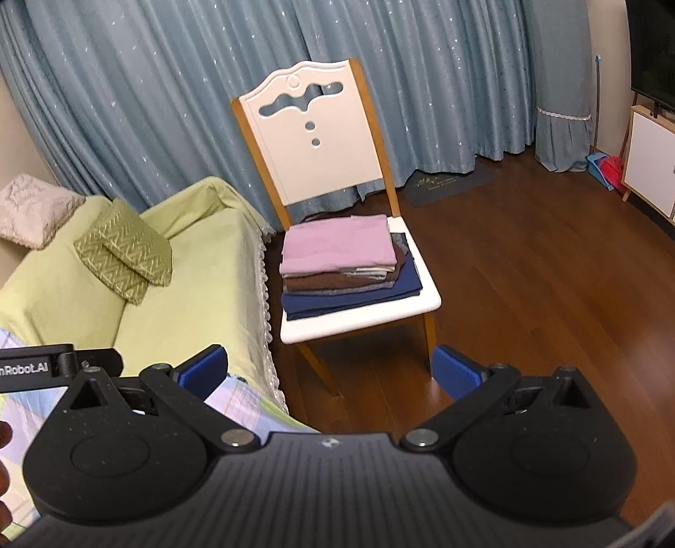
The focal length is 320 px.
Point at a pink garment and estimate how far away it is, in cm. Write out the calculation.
Location: (336, 244)
Opposite edges: (282, 250), (390, 238)
Size in pixels = sqrt((390 - 282)^2 + (250 - 238)^2) = 109 px
Actual size ≈ 24.2 cm
Distance = focal length * actual size / size in pixels = 320 * 24.2 / 109 = 71.0 cm
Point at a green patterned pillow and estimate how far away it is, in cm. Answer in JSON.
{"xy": [134, 242], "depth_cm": 96.6}
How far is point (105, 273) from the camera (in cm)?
91.6
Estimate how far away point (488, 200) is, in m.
1.452
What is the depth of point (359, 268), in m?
0.654
